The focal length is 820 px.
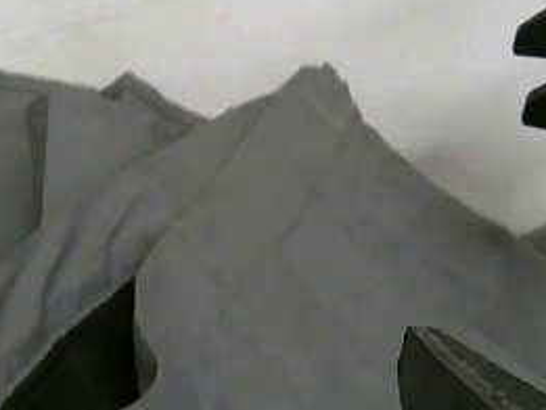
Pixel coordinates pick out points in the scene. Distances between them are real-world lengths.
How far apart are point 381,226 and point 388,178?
0.028 meters

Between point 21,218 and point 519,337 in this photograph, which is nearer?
point 21,218

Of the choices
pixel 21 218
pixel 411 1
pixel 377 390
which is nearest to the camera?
pixel 21 218

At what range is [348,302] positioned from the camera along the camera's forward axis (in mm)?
406

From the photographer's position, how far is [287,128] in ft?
1.343

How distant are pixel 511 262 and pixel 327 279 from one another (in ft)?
0.334

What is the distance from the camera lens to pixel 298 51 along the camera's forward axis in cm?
44.0

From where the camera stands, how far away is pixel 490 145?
50.5cm

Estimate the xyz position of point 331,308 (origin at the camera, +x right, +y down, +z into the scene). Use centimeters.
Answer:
(2.8, 5.0, 39.9)

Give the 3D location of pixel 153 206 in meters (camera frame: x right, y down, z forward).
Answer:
(-0.052, 0.001, 0.357)

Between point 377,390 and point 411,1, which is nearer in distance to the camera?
point 377,390

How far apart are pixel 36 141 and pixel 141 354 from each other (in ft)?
0.326

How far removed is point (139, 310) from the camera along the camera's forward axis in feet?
1.118

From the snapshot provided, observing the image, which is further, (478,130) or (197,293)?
(478,130)

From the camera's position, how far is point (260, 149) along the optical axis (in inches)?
15.37

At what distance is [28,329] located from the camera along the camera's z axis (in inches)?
12.48

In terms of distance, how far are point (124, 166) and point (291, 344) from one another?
0.370 feet

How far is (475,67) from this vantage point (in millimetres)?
518

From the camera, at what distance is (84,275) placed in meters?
0.334

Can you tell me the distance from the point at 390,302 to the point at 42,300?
17.9cm

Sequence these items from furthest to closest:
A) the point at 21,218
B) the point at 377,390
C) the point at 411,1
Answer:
the point at 411,1 → the point at 377,390 → the point at 21,218

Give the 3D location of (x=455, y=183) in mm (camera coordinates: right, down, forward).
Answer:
(102, -12, 479)

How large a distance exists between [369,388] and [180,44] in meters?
0.189
